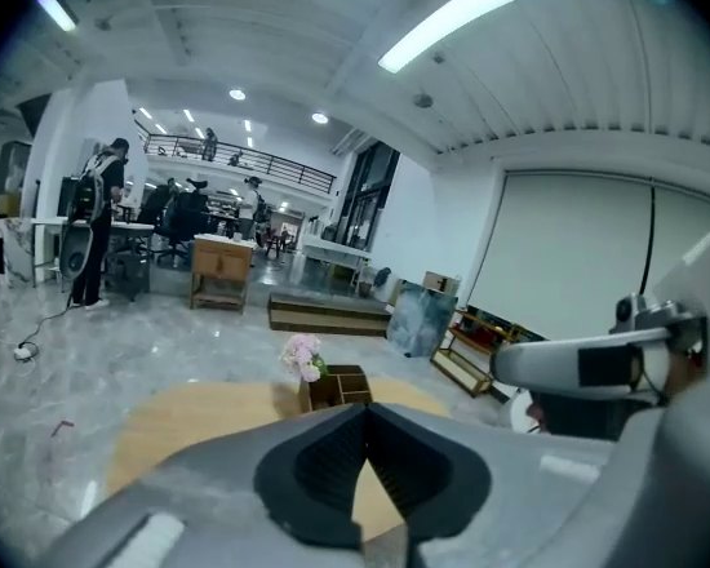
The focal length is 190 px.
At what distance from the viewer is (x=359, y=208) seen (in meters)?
5.149

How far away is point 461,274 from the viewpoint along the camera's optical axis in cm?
216.1

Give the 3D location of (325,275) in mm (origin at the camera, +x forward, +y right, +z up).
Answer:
(4003, -598, 177)

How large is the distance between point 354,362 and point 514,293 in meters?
1.809

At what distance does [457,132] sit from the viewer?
78.04 inches

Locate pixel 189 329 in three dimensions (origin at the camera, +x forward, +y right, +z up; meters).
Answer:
(1.334, -1.403, -0.355)

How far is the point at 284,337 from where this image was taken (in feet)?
5.697

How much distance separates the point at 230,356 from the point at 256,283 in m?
1.192

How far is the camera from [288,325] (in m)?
1.856

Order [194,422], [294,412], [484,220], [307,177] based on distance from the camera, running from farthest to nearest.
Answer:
[307,177], [484,220], [294,412], [194,422]

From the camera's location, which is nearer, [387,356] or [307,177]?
[387,356]

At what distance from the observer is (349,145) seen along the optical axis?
579.2 centimetres

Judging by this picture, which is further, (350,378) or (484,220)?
(484,220)

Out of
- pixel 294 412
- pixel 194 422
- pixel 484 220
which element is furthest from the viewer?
pixel 484 220

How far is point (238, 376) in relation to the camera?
41.86 inches

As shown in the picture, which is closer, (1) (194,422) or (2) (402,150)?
(1) (194,422)

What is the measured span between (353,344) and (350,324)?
0.305 meters

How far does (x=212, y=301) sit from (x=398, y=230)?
2.909 m

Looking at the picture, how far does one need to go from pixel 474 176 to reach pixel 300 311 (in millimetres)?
2740

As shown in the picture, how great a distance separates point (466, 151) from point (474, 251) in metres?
1.398

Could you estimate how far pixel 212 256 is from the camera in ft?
5.476

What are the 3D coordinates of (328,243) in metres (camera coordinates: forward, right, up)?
(3.010, -0.410, 0.636)

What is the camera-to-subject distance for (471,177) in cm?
214.7
